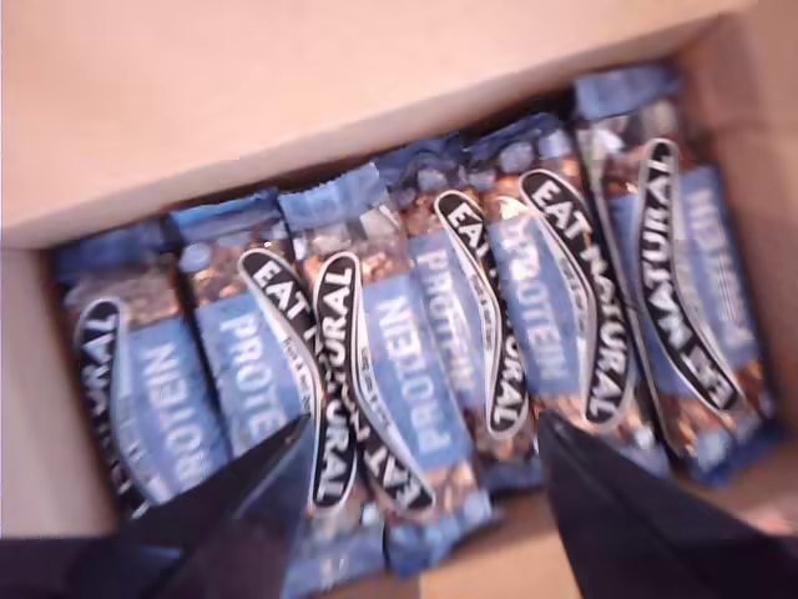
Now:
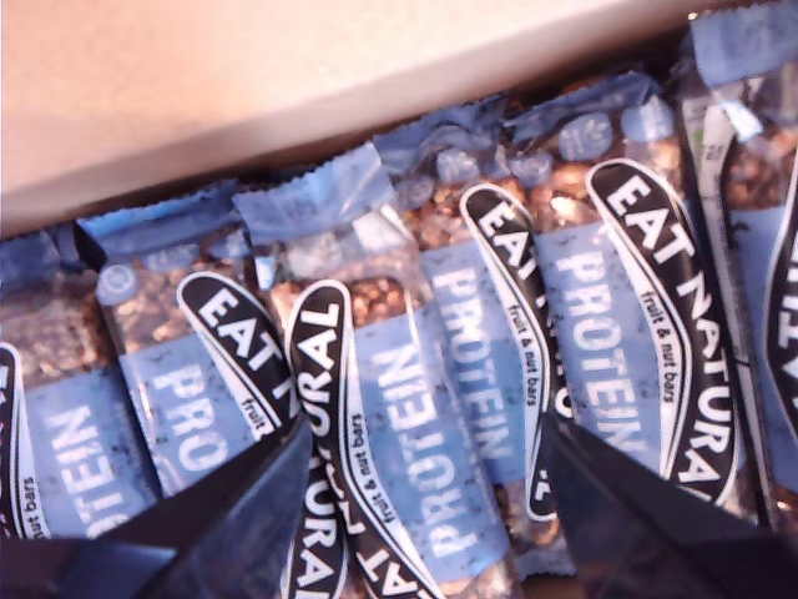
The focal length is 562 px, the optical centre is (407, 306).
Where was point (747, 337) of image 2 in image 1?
[629, 287]
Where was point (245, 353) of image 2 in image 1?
[284, 306]
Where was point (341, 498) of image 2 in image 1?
[352, 412]
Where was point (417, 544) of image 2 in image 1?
[408, 443]
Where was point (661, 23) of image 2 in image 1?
[557, 82]
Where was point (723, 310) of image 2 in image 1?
[614, 270]
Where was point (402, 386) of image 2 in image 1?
[396, 326]
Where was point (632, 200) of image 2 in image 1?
[548, 196]
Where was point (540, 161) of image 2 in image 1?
[488, 174]
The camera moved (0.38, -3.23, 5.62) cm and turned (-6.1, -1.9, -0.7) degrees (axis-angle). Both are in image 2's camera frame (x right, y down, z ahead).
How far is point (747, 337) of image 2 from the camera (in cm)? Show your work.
Same point in image 1: (629, 287)
Lens distortion: small
Without the rotation = (629, 287) rotated by (6.1, 1.9, 0.7) degrees = (654, 229)
Parallax in y = 229 - 337 = -108 px
Pixels from centre = 229 - 306 = -77 px
Depth = (focal length × move down - pixels from centre × move ahead) / parallax = (562 × (-3.23) - (-77) × 5.62) / (-108) = (-1815.26 - (-432.74)) / (-108) = -1382.52 / (-108) = 12.8 cm
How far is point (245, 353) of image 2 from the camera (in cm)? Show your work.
Same point in image 1: (284, 306)
Lens distortion: small
Without the rotation = (284, 306) rotated by (6.1, 1.9, 0.7) degrees = (303, 245)
Parallax in y = 245 - 353 = -108 px
Pixels from centre = 245 - 306 = -61 px
Depth = (focal length × move down - pixels from centre × move ahead) / parallax = (562 × (-3.23) - (-61) × 5.62) / (-108) = (-1815.26 - (-342.82)) / (-108) = -1472.44 / (-108) = 13.6 cm
